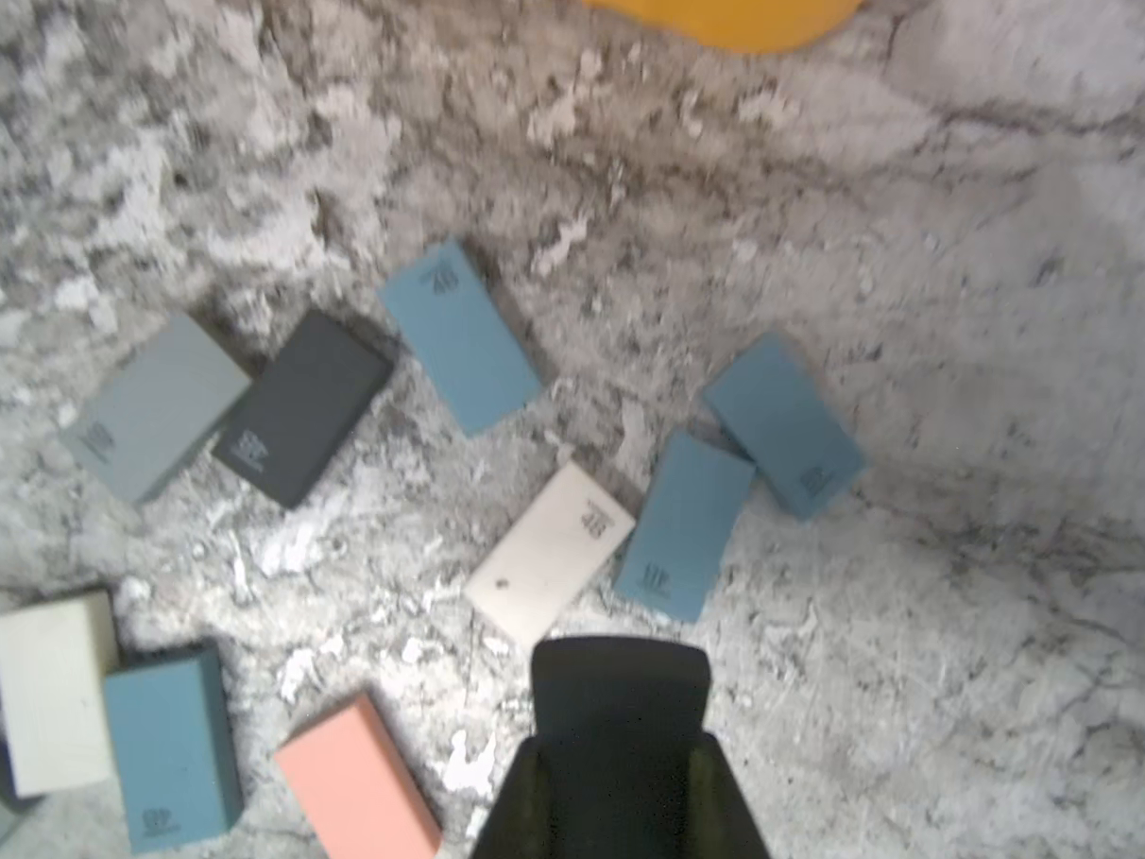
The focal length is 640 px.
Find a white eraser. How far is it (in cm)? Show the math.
Pixel: (570, 531)
Endpoints: (494, 621), (603, 490)
Size in the image = √((603 - 494)² + (621 - 490)²) = 170 px
Real size ≈ 4.4 cm
Distance from the camera = focal length × real size / size in the image = 640 × 4.4 / 170 = 16.6 cm
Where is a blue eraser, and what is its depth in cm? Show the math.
Pixel: (456, 334)
Endpoints: (420, 361), (499, 314)
Size in the image = √((499 - 420)² + (361 - 314)²) = 92 px
Real size ≈ 2.4 cm
Distance from the camera = focal length × real size / size in the image = 640 × 2.4 / 92 = 16.7 cm
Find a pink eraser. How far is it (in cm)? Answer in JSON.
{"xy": [343, 767], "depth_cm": 16.9}
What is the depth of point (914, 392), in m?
0.188
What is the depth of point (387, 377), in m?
0.175
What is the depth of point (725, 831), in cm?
7.3
